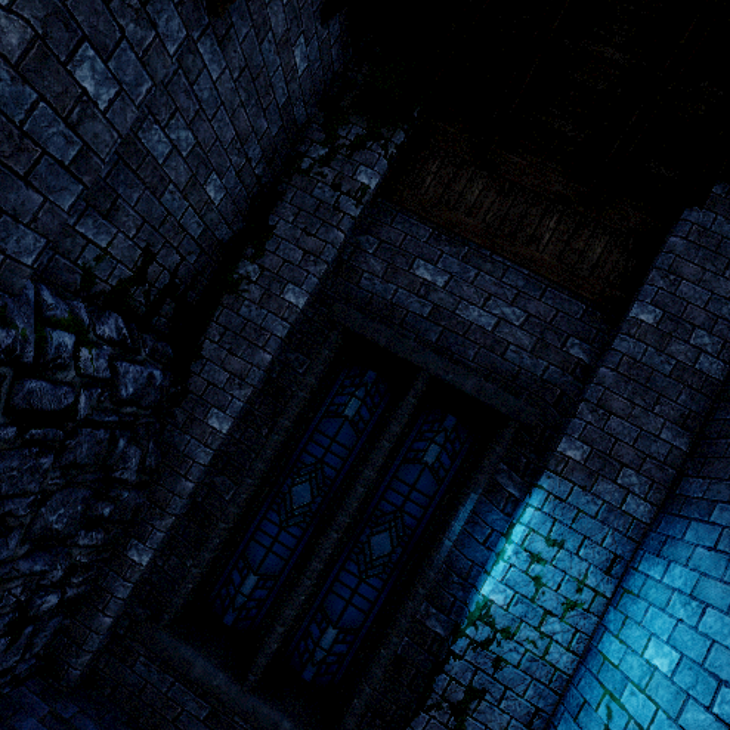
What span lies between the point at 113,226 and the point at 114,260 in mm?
294

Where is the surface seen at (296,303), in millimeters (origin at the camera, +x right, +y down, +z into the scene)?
(-721, -630, 4839)

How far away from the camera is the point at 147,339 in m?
4.30

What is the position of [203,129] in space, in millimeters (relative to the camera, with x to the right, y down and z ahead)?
(-1323, -1911, 3792)

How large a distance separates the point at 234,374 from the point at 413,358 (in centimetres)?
183

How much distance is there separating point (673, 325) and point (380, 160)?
3.31 m

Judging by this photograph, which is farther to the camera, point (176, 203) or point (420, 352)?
point (420, 352)

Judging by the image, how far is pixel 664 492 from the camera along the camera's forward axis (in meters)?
4.43

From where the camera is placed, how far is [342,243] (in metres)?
5.03

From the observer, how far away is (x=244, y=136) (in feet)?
14.3

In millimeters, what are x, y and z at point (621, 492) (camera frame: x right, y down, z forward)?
(2307, 1161, 4429)

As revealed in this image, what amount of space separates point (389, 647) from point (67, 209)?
14.5 feet

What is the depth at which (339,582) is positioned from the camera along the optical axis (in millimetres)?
4965

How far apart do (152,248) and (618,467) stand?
4.58m

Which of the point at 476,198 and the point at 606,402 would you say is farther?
the point at 476,198

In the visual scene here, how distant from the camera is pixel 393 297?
5.11m

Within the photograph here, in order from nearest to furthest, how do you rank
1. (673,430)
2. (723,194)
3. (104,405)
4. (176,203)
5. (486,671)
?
(104,405)
(176,203)
(486,671)
(673,430)
(723,194)

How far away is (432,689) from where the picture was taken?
421cm

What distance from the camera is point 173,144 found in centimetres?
356

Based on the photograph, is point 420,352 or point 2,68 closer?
point 2,68

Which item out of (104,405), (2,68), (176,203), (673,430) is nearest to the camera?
(2,68)

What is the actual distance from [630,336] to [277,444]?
3.60 m

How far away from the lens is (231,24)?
3.51m
